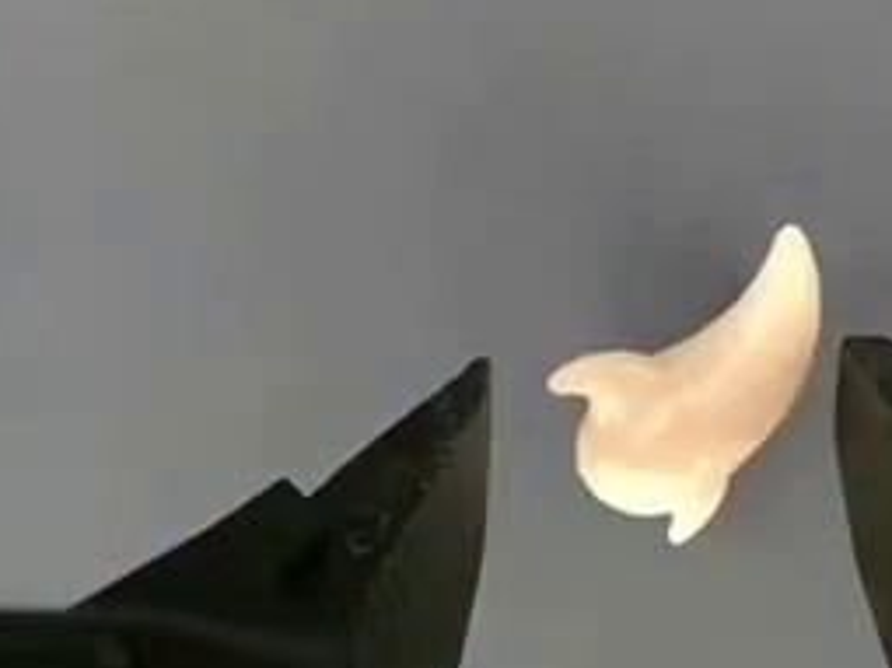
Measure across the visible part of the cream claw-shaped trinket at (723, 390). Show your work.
True span ≈ 2.8 cm
Endpoints: (582, 480), (821, 329)
Span in the image = √((821 − 582)² + (480 − 329)²) = 283 px
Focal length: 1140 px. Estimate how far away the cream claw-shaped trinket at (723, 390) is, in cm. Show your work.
Distance from the camera = focal length × true span ÷ span in the image = 1140 × 2.8 ÷ 283 = 11.3 cm
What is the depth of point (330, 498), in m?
0.074
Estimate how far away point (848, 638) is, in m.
0.122
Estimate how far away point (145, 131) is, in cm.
12.2
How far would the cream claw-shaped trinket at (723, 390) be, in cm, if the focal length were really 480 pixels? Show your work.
Distance from the camera = focal length × true span ÷ span in the image = 480 × 2.8 ÷ 283 = 4.7 cm
